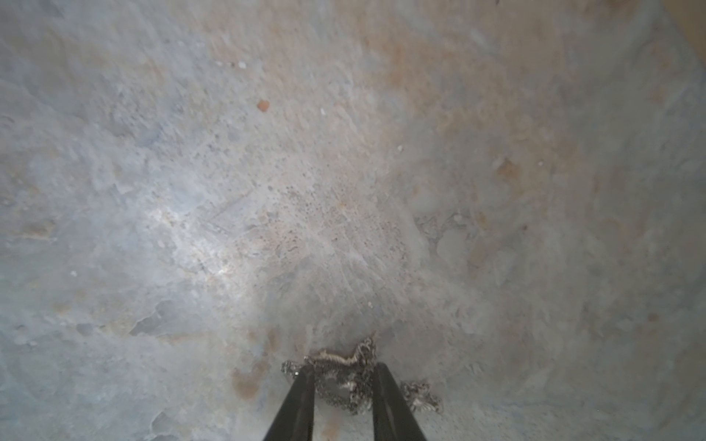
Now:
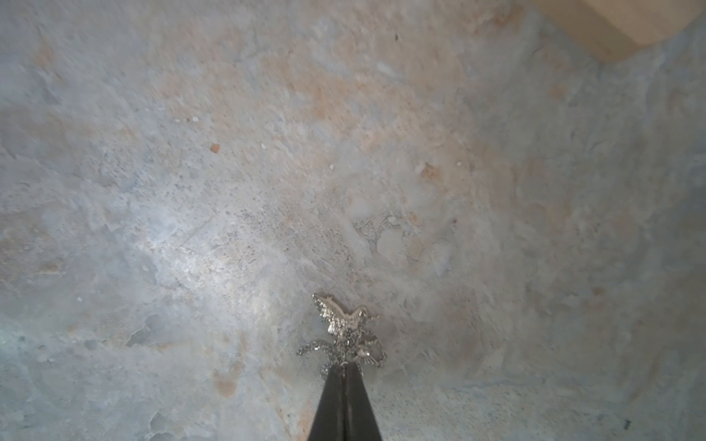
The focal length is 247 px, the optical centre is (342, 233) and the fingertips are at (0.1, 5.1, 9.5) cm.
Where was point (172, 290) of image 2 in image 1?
[192, 273]
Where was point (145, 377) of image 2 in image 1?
[150, 372]
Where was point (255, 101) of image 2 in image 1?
[320, 54]
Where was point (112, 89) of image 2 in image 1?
[136, 8]
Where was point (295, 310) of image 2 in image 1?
[335, 309]
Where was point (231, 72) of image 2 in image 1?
[295, 11]
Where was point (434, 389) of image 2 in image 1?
[472, 405]
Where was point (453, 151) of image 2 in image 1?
[537, 148]
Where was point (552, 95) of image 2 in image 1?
[651, 99]
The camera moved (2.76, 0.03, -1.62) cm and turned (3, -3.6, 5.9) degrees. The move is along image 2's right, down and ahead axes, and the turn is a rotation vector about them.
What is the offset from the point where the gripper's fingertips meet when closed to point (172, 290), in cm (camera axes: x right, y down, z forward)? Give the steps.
In image 1: (192, 273)
Lens distortion: small
Without the rotation = (192, 273) rotated by (-3, 3.6, -5.9) degrees = (216, 299)
Parallax in x = 216 - 172 = 44 px
Pixels from centre = 216 - 342 = -126 px
Depth = (focal length · move right - pixels from centre · move ahead) / parallax = (247 · 2.76 - (-126) · (-1.62)) / 44 = (681.72 - 204.12) / 44 = 477.6 / 44 = 10.9 cm
Right of the camera ≈ -7.5 cm
Down from the camera ≈ 2.3 cm
From the fingertips = (right, down, depth) - fingertips = (-7.5, 2.3, 10.9) - (0.1, 5.1, 9.5) = (-7.6, -2.8, 1.4) cm
Is that point where the fingertips would close? no
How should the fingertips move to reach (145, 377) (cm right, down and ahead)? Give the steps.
In image 1: (150, 372)
Lens distortion: small
Without the rotation = (150, 372) rotated by (-3, 3.6, -5.9) degrees = (183, 401)
Parallax in x = 183 - 145 = 38 px
Pixels from centre = 183 - 342 = -159 px
Depth = (focal length · move right - pixels from centre · move ahead) / parallax = (247 · 2.76 - (-159) · (-1.62)) / 38 = (681.72 - 257.58) / 38 = 424.14 / 38 = 11.2 cm
Right of the camera ≈ -8.9 cm
Down from the camera ≈ 6.1 cm
From the fingertips = (right, down, depth) - fingertips = (-8.9, 6.1, 11.2) - (0.1, 5.1, 9.5) = (-9.0, 1.0, 1.7) cm
Is that point where the fingertips would close? no
